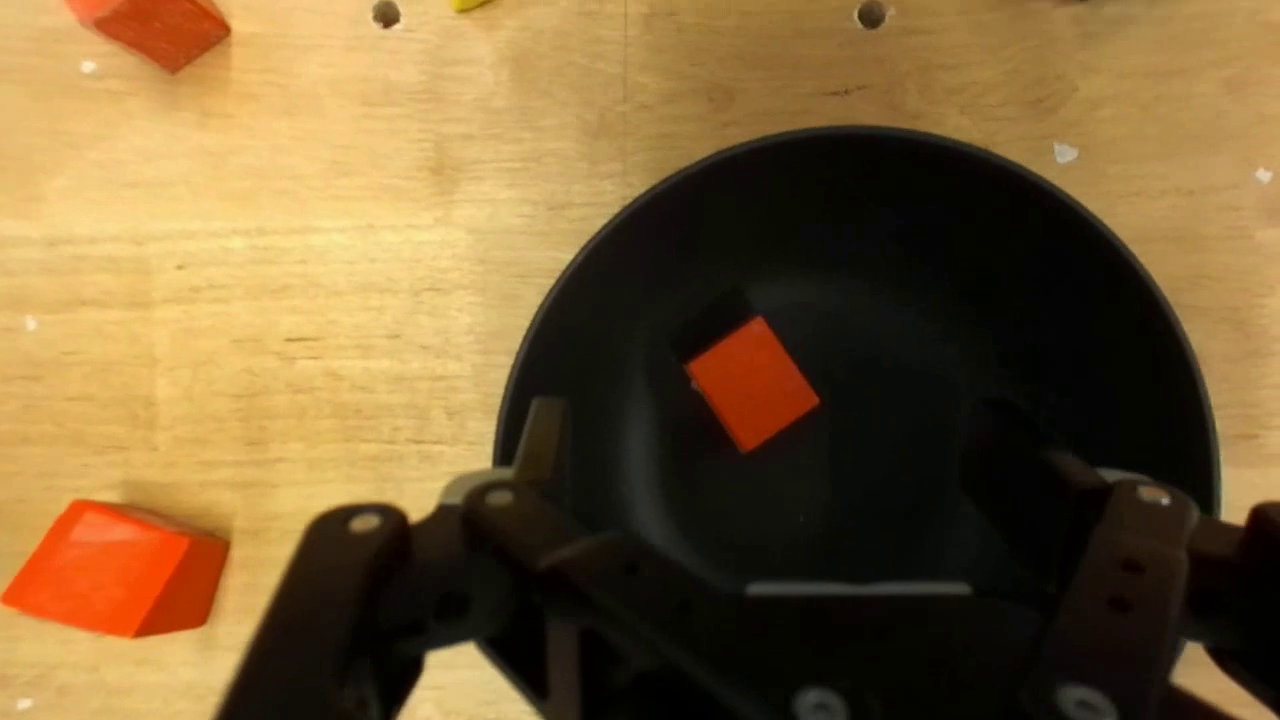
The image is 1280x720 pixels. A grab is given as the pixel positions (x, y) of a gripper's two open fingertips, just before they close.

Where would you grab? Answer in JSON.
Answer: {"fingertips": [[681, 430], [812, 337]]}

